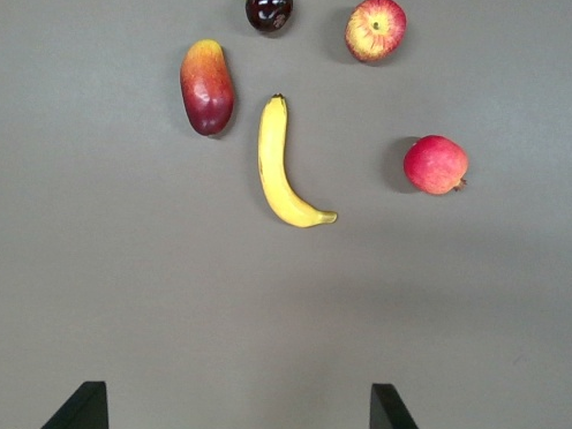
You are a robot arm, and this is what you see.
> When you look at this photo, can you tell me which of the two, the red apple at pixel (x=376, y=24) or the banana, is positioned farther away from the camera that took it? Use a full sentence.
Seen from the camera, of the red apple at pixel (x=376, y=24) and the banana the further one is the banana.
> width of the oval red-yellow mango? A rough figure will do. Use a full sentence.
The span of the oval red-yellow mango from edge to edge is 65 millimeters.
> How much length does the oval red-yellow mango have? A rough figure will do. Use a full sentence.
Judging from the image, the oval red-yellow mango is about 117 millimeters long.
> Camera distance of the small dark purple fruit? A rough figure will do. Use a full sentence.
From where the picture was taken, the small dark purple fruit is about 555 millimeters away.
